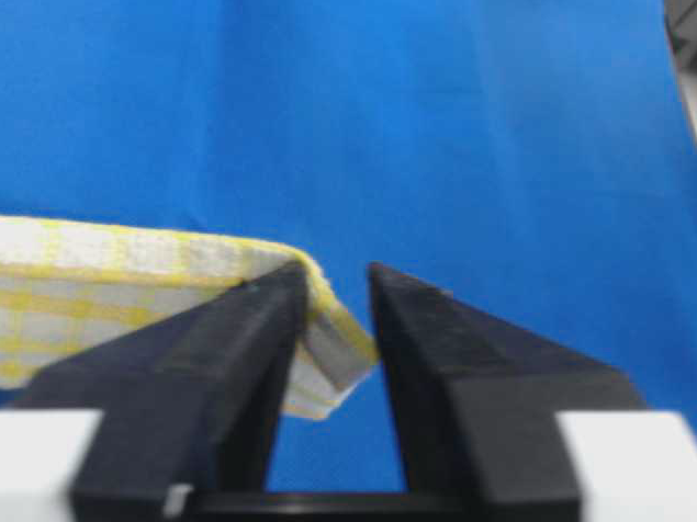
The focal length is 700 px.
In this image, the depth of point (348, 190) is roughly 28.9cm.
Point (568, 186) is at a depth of 32.5cm.
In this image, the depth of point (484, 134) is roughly 32.7cm.
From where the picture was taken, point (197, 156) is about 27.6cm away.
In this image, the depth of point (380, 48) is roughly 33.6cm.
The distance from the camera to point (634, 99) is 37.0cm.
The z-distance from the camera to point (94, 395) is 9.0cm.
